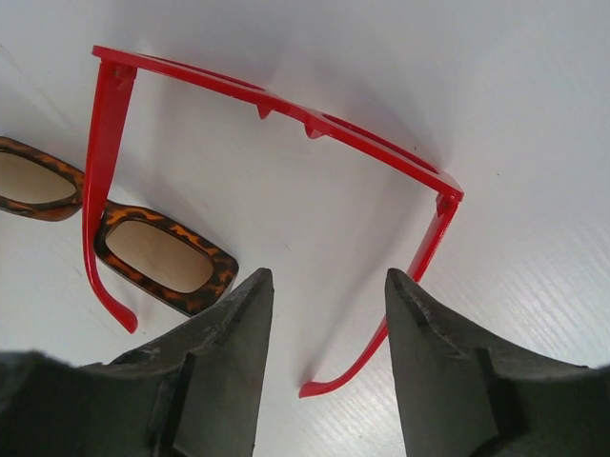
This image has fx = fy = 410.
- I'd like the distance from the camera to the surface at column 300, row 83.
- Around 18.3 centimetres.
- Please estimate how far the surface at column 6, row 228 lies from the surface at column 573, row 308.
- ~30.8 centimetres
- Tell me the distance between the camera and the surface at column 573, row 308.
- 19.0 centimetres, roughly.
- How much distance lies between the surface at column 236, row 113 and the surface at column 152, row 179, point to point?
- The distance is about 5.7 centimetres.
